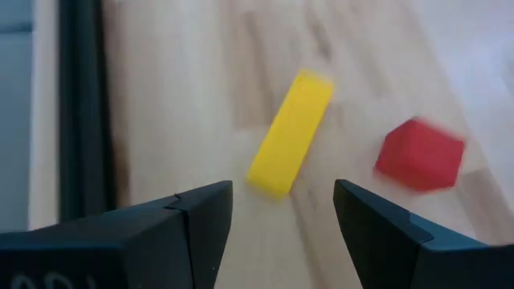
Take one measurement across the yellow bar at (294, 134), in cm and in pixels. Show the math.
Real size: about 2.4 cm
Edge pixels: (271, 123), (311, 142)
Size in the image = sqrt((311 - 271)^2 + (142 - 123)^2) = 44 px
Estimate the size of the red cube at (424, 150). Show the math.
Real size: about 3.8 cm
Edge pixels: (408, 186), (436, 125)
Size in the image = sqrt((436 - 408)^2 + (186 - 125)^2) = 67 px
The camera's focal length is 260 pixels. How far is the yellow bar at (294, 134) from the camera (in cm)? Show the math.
Depth = focal length * real size / size in the image = 260 * 2.4 / 44 = 14.2 cm
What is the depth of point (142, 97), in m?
0.162
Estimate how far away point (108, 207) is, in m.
0.134
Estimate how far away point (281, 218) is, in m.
0.145
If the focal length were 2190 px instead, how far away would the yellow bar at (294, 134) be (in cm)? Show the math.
Depth = focal length * real size / size in the image = 2190 * 2.4 / 44 = 119.5 cm
